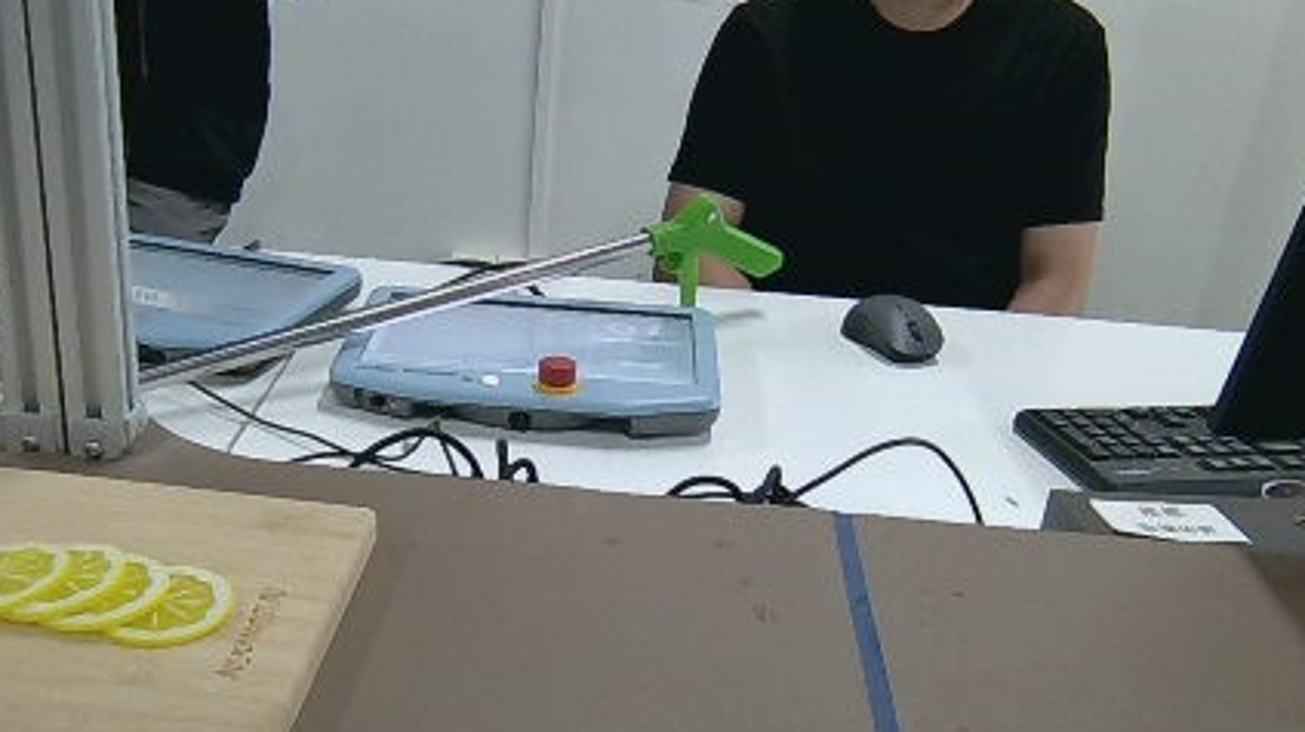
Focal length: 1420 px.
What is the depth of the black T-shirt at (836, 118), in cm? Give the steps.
Actual size ≈ 47.0 cm
Endpoints: (689, 107), (1106, 140)
Size in pixels = √((1106 − 689)² + (140 − 107)²) = 418 px
Depth = focal length × actual size / size in pixels = 1420 × 47.0 / 418 = 159.7 cm
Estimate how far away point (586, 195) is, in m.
2.602
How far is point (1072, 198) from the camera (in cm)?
159.2
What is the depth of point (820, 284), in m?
1.667
